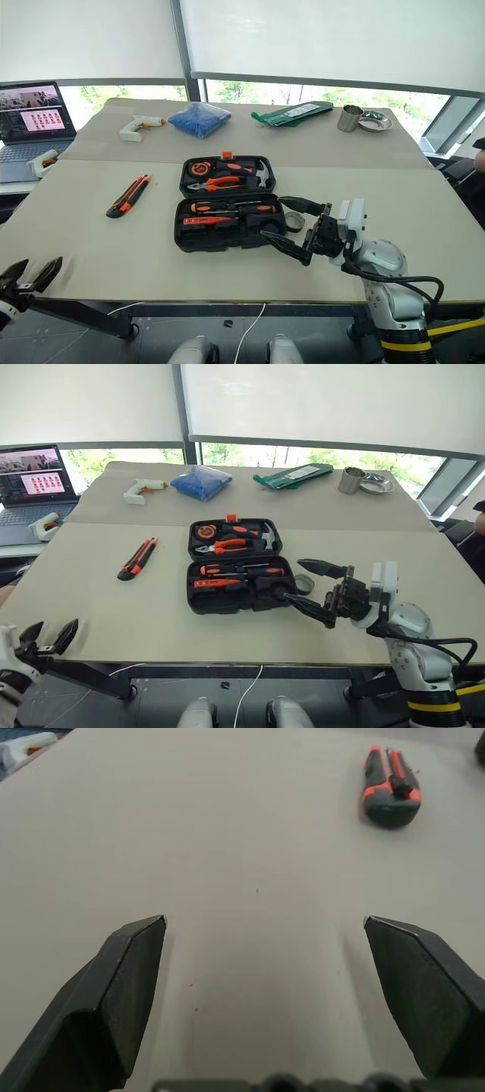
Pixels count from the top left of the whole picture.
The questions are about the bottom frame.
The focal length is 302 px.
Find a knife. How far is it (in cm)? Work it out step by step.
Pixel: (388, 796)
Endpoints: (364, 785), (420, 792)
Span in the image = √((420 - 364)² + (792 - 785)²) = 56 px
True span ≈ 3.6 cm
Distance = focal length · true span / span in the image = 302 · 3.6 / 56 = 19.4 cm
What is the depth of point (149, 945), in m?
0.09
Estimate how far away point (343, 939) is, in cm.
12.8
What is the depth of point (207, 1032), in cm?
10.0
